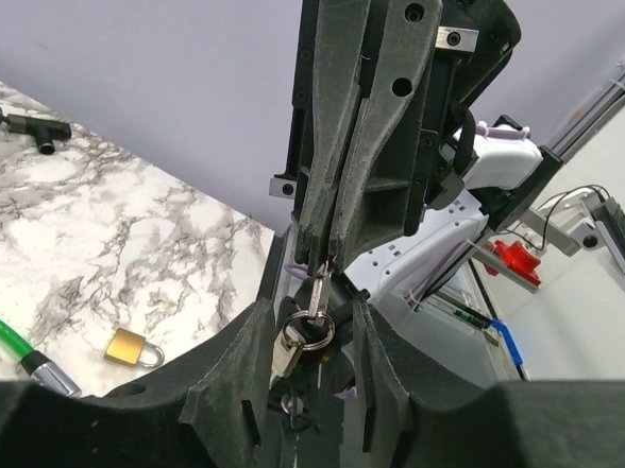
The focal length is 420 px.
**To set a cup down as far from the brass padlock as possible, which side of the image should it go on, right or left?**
right

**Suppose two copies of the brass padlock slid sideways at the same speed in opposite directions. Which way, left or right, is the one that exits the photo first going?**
left

